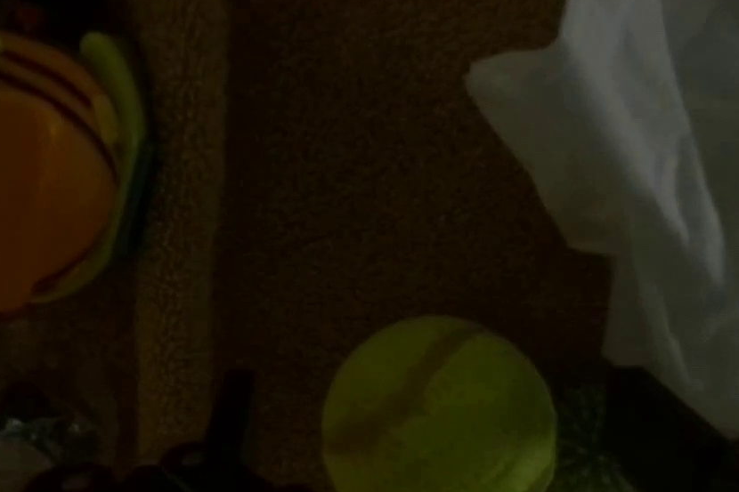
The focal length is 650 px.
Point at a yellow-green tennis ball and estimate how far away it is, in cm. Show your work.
Position in the image: (439, 417)
Endpoints: (323, 433), (556, 420)
Span in the image = √((556 − 323)² + (433 − 420)²) = 233 px
True span ≈ 5.8 cm
Depth = focal length × true span ÷ span in the image = 650 × 5.8 ÷ 233 = 16.2 cm
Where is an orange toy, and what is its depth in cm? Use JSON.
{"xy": [24, 246], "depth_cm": 14.6}
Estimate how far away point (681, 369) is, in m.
0.153
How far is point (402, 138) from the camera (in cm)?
17.7
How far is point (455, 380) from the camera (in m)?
0.156
